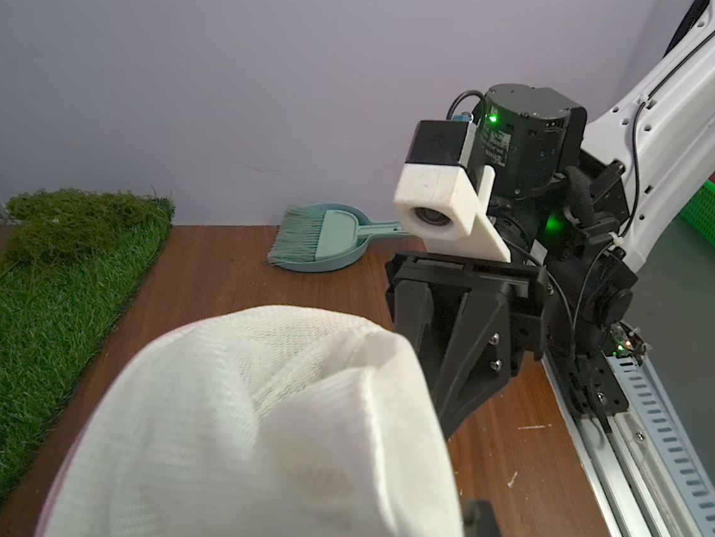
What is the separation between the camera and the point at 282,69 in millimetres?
576

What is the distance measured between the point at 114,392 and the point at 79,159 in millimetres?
606

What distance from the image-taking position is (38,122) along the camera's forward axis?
61.6cm

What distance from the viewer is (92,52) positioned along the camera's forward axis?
0.569 metres

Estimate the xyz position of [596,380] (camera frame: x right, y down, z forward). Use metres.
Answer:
(0.271, 0.120, 0.435)

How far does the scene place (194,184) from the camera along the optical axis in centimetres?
67.0

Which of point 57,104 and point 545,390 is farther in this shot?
point 57,104

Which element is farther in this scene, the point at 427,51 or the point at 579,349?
the point at 427,51

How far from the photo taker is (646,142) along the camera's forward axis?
0.297 m

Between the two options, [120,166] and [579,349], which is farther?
[120,166]

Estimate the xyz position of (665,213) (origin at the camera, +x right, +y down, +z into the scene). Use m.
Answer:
(0.303, -0.051, 0.363)

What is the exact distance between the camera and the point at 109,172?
65.4 cm

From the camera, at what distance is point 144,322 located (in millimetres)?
556

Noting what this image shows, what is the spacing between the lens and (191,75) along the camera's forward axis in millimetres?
582

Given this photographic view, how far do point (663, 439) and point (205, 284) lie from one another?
56.9 cm

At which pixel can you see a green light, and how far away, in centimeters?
(493,120), 25.9 centimeters

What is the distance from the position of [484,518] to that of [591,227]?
27.7 cm

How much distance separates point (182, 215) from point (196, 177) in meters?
0.064
